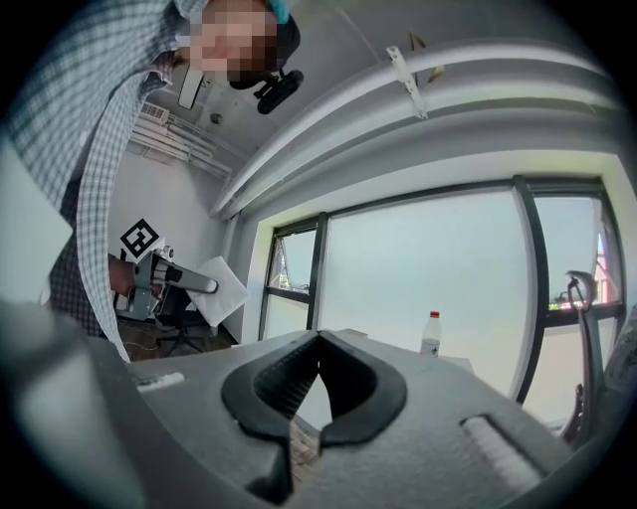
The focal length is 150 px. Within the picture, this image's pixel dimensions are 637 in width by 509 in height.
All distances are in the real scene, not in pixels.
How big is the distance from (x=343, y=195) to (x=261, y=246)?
50.17 inches

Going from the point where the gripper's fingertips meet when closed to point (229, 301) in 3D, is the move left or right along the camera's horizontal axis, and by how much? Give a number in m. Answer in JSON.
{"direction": "left", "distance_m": 0.169}

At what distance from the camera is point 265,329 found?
1753mm

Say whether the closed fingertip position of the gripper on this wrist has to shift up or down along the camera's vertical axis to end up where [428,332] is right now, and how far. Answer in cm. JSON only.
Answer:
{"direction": "down", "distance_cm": 20.1}

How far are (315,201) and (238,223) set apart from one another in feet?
5.29

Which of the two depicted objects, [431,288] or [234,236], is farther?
[234,236]

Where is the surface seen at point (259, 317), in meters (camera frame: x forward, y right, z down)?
(1.778, -0.776, 0.844)

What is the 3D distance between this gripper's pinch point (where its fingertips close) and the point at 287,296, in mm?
1595

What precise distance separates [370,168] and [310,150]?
1.496 feet

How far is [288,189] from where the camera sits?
1567 millimetres

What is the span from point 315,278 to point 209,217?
220.1 centimetres

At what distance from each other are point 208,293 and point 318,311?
1.20m

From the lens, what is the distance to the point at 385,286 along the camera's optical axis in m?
1.06

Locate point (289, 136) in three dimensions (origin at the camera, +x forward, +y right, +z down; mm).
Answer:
(870, -207, -791)

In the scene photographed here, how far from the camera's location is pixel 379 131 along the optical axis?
79.4cm

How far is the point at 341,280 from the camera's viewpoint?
51.55 inches

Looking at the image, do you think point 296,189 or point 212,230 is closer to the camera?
point 296,189

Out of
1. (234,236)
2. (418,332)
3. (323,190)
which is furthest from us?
(234,236)

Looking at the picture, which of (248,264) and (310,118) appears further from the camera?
(248,264)

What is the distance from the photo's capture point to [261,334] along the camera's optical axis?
5.667 feet

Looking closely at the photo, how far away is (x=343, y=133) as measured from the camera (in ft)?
2.65

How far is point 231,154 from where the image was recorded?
2.21 meters

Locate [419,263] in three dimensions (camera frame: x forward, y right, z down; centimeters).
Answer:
(95.0, 70.7, 8.2)

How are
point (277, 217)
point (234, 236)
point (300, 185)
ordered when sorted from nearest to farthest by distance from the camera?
1. point (300, 185)
2. point (277, 217)
3. point (234, 236)

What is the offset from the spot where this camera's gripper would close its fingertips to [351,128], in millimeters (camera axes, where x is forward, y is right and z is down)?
(661, 207, -819)

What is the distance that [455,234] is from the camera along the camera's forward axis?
82.7cm

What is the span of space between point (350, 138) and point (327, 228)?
2.772 ft
